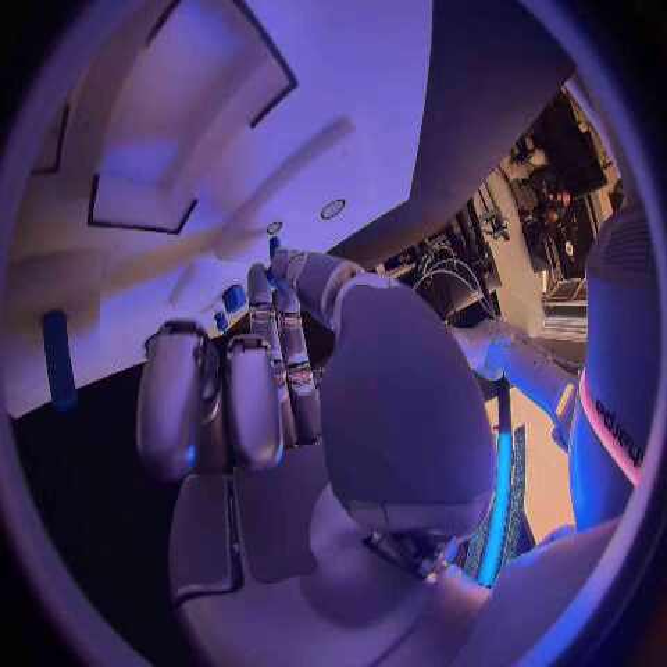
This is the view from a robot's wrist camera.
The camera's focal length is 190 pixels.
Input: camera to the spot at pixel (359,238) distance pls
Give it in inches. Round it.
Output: It's 11 inches away.
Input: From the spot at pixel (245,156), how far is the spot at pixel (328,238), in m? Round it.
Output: Just about 0.15 metres.
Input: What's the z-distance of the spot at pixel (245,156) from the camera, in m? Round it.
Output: Approximately 0.07 metres.
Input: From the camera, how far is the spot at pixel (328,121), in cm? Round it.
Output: About 7 centimetres from the camera.
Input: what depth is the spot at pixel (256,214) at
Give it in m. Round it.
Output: Depth: 0.10 metres.
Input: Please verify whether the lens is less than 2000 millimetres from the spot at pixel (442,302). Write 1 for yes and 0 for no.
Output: 1
